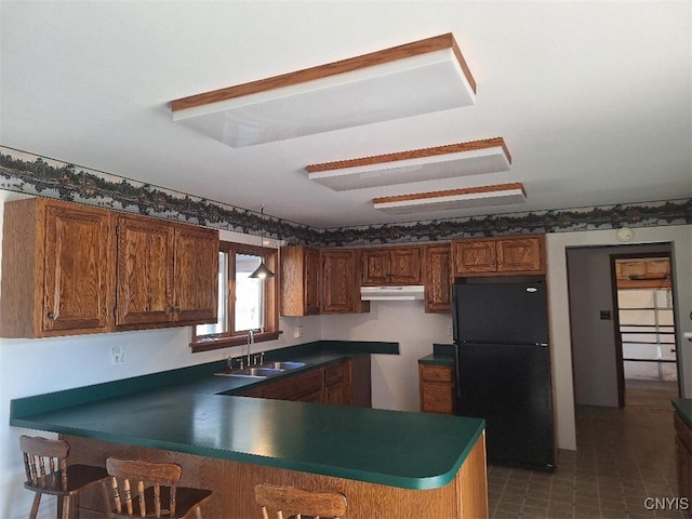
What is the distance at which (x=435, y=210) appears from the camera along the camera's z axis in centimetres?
430

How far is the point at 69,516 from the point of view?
2.61 meters

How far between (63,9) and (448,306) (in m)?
4.15

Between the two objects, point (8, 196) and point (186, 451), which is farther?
point (8, 196)

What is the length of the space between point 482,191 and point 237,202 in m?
2.12

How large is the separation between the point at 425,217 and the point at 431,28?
11.8 feet

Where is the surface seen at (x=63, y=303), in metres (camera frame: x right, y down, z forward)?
(-1.51, 0.23, 2.45)

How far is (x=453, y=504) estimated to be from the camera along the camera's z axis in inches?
73.8

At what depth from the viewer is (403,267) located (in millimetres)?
5082

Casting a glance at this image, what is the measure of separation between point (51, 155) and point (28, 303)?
0.91 m

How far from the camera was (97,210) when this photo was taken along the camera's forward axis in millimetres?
2678

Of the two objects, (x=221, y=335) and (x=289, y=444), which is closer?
(x=289, y=444)

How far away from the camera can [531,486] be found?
3.74 meters

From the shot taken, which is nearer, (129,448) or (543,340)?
(129,448)

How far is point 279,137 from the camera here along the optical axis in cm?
222

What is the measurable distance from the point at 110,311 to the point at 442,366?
3.09m

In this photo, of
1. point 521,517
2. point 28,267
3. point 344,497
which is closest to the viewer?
point 344,497

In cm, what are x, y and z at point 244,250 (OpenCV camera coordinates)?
(-98, -9, 445)

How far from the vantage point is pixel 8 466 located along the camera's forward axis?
8.15 feet

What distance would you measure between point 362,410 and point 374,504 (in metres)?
0.70

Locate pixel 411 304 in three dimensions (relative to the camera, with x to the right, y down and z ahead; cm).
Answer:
(76, 52, 535)

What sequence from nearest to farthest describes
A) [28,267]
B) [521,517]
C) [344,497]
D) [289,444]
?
[344,497] → [289,444] → [28,267] → [521,517]

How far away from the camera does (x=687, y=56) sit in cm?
166
